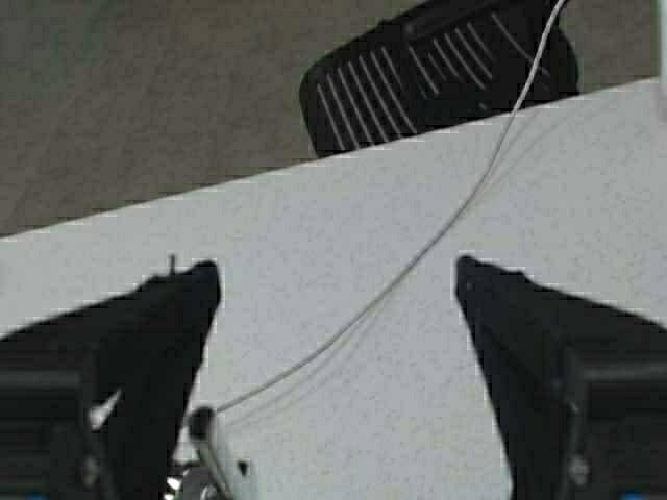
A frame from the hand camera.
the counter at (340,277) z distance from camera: 559 millimeters
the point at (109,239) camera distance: 708 millimeters
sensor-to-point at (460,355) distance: 470 millimeters
